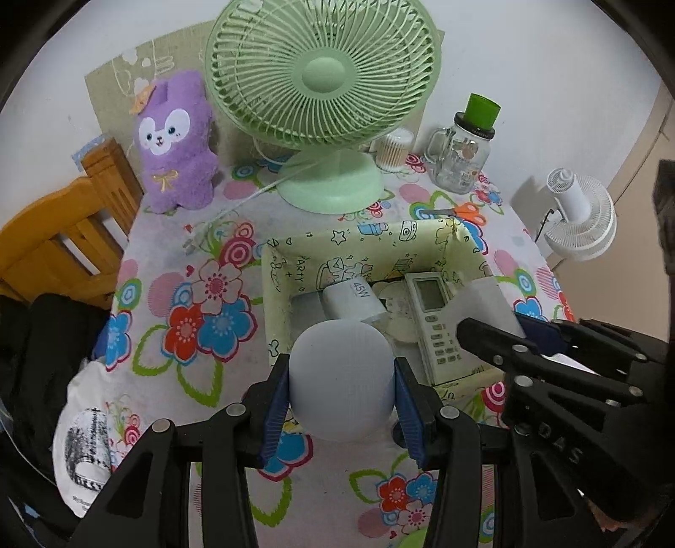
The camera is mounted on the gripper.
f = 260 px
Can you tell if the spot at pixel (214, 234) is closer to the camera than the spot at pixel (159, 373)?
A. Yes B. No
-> B. No
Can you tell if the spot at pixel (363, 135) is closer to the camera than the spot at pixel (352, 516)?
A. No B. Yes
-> A. No
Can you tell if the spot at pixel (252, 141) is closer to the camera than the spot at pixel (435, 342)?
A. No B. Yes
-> A. No
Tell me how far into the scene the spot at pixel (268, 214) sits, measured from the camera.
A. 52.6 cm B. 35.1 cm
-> B. 35.1 cm
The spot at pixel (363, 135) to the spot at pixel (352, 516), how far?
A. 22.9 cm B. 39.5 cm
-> B. 39.5 cm
